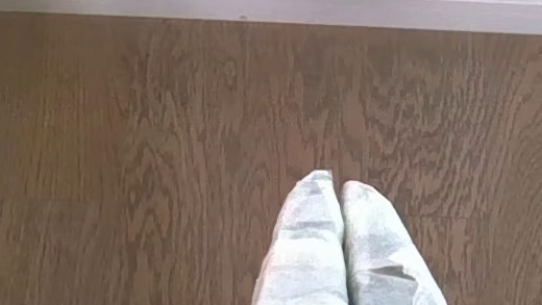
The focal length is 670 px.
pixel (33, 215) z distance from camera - 72 centimetres
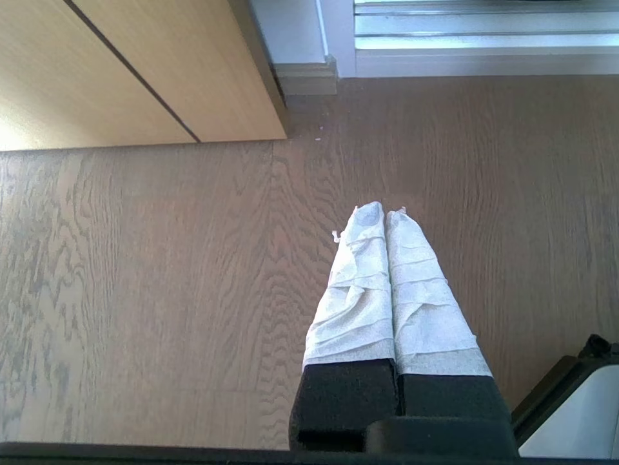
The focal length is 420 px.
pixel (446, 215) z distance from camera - 69 centimetres
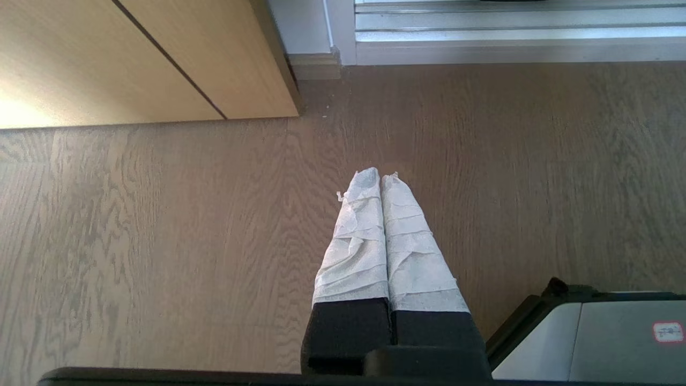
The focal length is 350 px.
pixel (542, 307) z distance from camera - 42 centimetres
